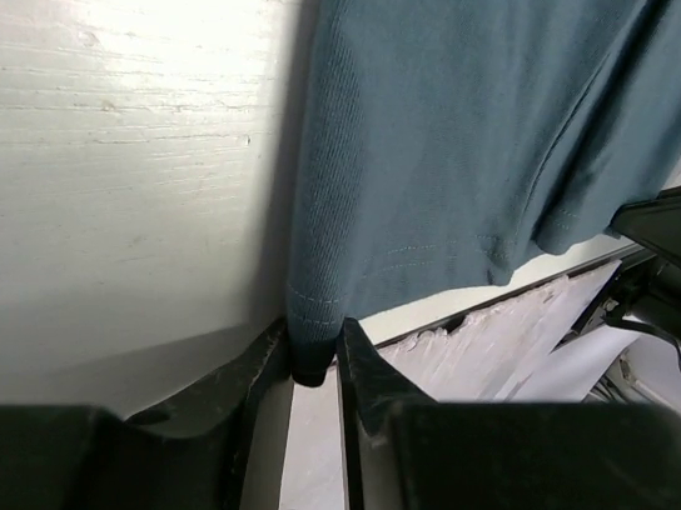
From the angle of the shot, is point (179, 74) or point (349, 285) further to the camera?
point (349, 285)

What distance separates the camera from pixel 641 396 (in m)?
0.724

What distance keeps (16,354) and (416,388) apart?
8.1 centimetres

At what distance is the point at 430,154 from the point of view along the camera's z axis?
5.61 inches

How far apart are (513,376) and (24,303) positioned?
0.366 metres

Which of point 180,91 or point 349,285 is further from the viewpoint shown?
point 349,285

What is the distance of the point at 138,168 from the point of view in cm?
9.3

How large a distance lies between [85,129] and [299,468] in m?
0.182

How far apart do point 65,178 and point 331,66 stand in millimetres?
55

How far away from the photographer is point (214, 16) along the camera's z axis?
86 millimetres

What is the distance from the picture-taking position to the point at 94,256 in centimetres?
9.7

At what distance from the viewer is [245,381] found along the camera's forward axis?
0.100 metres

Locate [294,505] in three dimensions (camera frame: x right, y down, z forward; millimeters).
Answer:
(-24, 131, 250)

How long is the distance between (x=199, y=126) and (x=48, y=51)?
0.029 meters

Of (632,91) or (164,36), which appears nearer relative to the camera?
(164,36)

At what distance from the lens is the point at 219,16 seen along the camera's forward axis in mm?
86

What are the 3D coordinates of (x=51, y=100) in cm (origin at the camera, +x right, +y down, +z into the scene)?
(-4.6, -2.5, 7.7)

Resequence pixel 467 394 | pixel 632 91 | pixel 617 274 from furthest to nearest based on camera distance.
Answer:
pixel 617 274, pixel 467 394, pixel 632 91

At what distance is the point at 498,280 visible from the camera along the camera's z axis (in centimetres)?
20.3

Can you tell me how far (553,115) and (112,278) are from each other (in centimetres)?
15.1

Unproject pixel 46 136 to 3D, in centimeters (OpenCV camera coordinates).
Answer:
(-4.8, -1.9, 7.9)

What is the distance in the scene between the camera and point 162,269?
109 mm

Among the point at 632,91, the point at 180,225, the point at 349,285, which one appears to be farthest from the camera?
the point at 632,91
